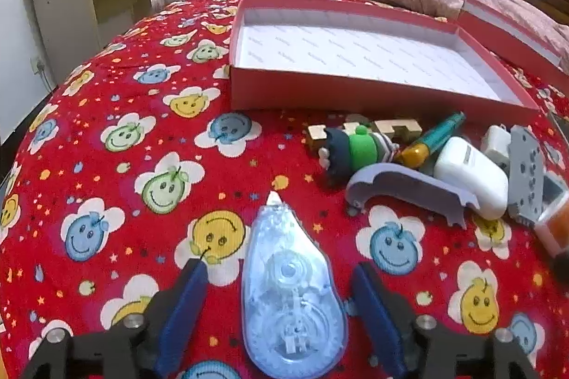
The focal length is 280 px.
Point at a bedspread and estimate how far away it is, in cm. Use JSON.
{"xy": [139, 171], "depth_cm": 15.4}
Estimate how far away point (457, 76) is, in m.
0.242
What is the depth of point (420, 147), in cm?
14.5
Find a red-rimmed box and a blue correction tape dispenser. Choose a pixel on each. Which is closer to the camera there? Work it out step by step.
Red-rimmed box: pixel (298, 52), depth ~ 23.6 cm
Blue correction tape dispenser: pixel (295, 323), depth ~ 10.2 cm
Compare the depths: 10.2 < 23.6
Closer: blue correction tape dispenser
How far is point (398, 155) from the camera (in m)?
0.154
